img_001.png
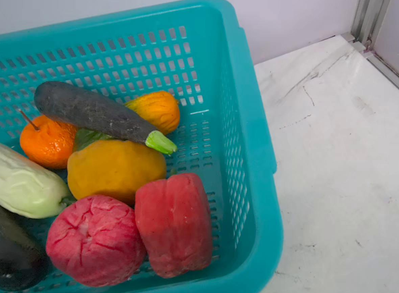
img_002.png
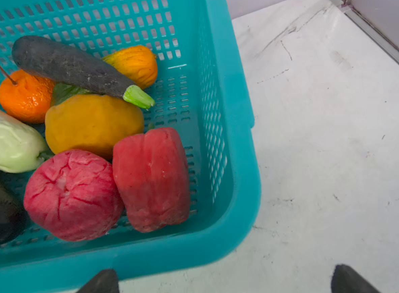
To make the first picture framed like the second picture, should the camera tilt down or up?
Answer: down
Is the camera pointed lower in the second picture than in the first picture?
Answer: yes
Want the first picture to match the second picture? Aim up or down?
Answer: down
